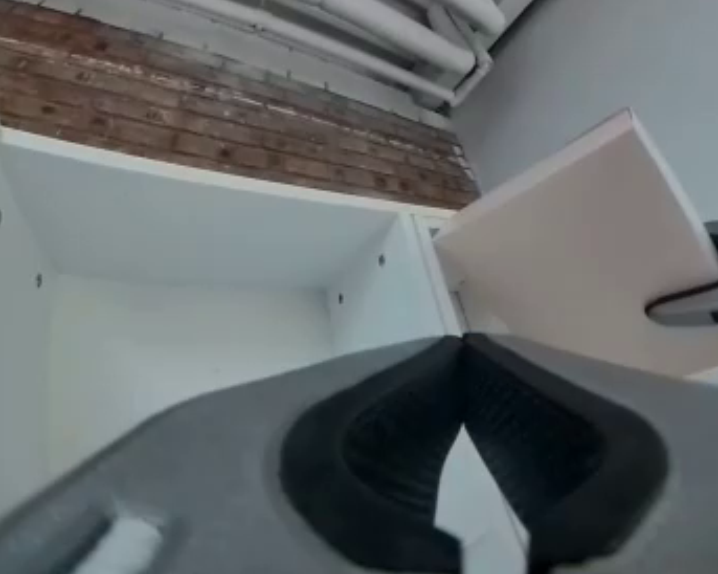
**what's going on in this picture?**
a grey and black gripper is in front of an empty white cabinet with a door swung open on the right, with a wall and white pipes behind it.

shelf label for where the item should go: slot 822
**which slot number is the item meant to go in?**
it should go in slot 822.

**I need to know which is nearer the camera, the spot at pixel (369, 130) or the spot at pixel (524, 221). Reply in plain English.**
In the comparison between the spot at pixel (369, 130) and the spot at pixel (524, 221), the closer to the camera is the spot at pixel (524, 221).

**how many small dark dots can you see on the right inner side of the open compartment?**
two dots

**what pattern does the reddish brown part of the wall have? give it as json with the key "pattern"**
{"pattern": "brick"}

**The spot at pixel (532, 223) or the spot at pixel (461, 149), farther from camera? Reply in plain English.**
Comparing how far the spot at pixel (532, 223) and the spot at pixel (461, 149) are from the camera, the farther is the spot at pixel (461, 149).

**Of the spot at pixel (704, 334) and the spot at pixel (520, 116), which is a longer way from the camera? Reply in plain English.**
Between the spot at pixel (704, 334) and the spot at pixel (520, 116), the more distant from the lens is the spot at pixel (520, 116).

